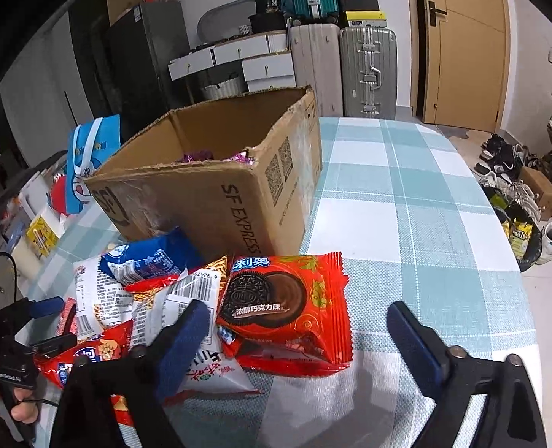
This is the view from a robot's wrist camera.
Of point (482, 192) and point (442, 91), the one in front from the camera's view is point (482, 192).
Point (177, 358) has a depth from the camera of 7 cm.
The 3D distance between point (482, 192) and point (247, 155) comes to 31 cm.
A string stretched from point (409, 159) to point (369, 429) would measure 34 cm.
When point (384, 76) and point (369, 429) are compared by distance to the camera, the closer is point (369, 429).
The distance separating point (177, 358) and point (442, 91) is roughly 238 cm.
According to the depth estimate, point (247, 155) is 11 cm from the camera.
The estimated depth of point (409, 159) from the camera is 30 cm.
